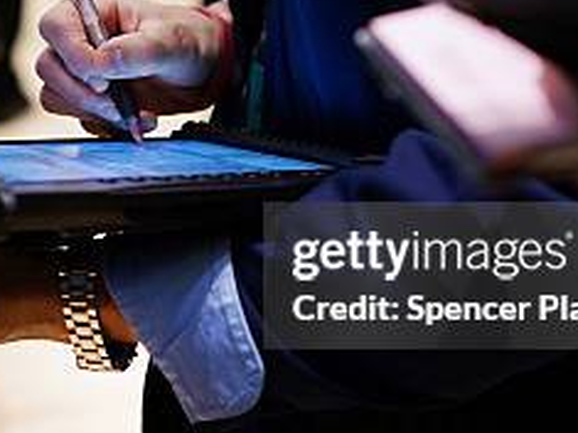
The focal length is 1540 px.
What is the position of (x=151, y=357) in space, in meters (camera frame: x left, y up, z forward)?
(0.08, -0.09, 0.95)

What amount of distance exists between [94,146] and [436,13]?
35cm

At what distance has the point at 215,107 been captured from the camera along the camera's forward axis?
1252 mm

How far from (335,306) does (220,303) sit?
7 cm

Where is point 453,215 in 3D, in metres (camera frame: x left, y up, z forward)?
(-0.09, 0.00, 0.88)

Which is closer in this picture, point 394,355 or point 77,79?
point 394,355

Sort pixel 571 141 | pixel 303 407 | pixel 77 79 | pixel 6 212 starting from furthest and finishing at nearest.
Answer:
pixel 77 79 > pixel 303 407 > pixel 6 212 > pixel 571 141

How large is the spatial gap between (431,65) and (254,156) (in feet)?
1.00

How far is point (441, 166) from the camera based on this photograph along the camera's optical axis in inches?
34.7

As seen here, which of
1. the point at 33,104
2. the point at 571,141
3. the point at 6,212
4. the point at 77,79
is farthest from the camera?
the point at 33,104

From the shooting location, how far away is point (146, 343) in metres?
0.92

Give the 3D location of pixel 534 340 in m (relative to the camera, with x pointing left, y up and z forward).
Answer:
(-0.14, -0.07, 0.90)

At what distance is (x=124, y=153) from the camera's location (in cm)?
101

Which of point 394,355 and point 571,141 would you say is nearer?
point 571,141

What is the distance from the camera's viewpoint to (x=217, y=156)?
1000 mm

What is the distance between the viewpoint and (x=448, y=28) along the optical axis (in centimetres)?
75

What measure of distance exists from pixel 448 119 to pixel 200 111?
620mm

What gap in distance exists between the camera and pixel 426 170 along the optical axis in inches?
34.7

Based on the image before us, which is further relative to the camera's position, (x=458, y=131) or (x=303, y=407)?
(x=303, y=407)

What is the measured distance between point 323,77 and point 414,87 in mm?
329

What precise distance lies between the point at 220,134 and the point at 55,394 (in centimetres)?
210

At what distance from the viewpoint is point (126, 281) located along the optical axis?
3.03ft

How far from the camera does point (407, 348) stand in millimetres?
898
